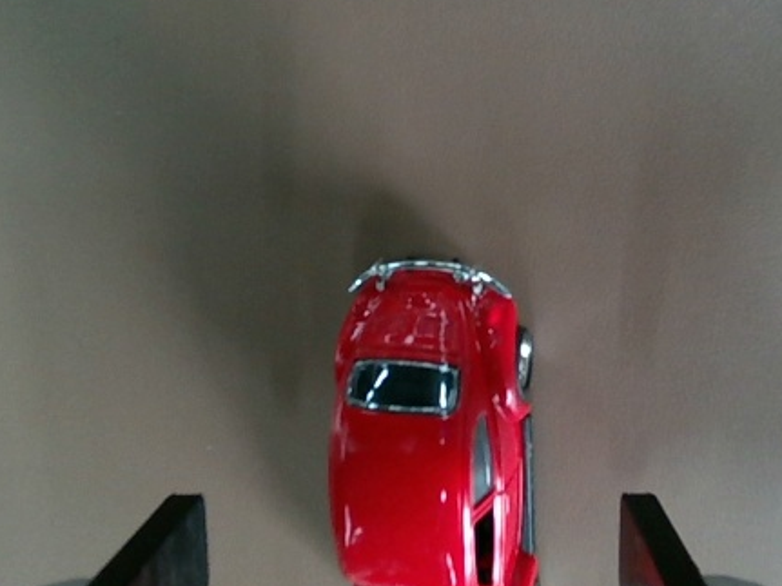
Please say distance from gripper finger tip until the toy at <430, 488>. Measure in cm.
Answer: 2.1 centimetres.
